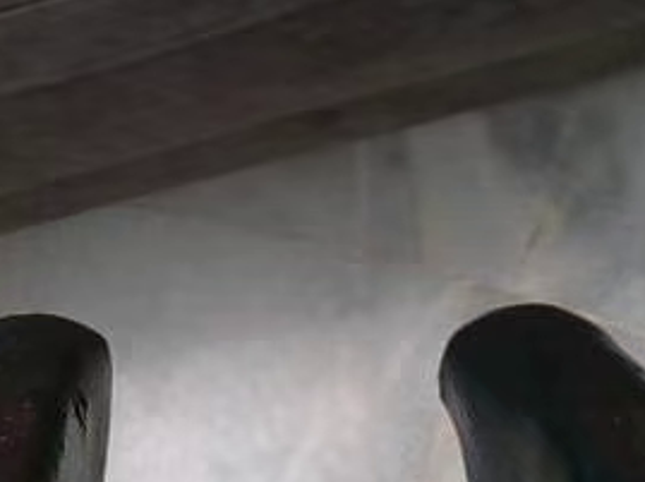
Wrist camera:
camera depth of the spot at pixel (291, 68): 43.0 centimetres
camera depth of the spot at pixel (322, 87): 45.6 centimetres
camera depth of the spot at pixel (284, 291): 72.7 centimetres
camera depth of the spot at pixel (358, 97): 49.1 centimetres
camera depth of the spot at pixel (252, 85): 43.8 centimetres
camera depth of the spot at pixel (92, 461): 9.2 centimetres
